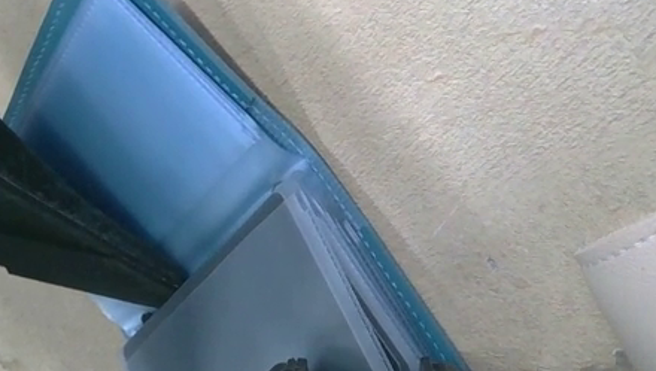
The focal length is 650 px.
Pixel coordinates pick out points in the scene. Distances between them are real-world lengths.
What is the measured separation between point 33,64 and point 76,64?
1.6 centimetres

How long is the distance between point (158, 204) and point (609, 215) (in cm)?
11.8

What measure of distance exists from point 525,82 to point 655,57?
2.6 centimetres

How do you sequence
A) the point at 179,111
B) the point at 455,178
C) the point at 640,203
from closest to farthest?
the point at 640,203 < the point at 455,178 < the point at 179,111

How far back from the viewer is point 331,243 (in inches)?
6.21

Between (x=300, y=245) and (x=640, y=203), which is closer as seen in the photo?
(x=640, y=203)

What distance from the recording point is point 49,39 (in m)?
0.179

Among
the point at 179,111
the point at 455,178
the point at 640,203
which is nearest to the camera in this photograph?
the point at 640,203

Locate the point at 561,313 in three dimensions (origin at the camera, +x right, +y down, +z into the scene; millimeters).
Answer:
(53, 29, 140)

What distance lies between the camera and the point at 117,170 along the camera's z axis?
185 millimetres

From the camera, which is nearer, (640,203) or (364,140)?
(640,203)

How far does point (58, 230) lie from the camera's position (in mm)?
173

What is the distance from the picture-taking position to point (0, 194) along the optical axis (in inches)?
6.52

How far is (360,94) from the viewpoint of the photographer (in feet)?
0.533

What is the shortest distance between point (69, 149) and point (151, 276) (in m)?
0.043

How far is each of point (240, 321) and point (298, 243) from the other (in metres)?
0.030

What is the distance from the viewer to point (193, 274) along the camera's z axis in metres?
0.184

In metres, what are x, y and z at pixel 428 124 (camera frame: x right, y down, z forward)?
(0.024, -0.014, 0.153)

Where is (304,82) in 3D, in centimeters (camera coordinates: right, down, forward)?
(-0.6, -2.6, 17.1)

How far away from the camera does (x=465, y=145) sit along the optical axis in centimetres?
14.8

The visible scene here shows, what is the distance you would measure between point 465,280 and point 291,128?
2.35 inches

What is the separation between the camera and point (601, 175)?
13.2 cm

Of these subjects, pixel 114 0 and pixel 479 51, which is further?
pixel 114 0
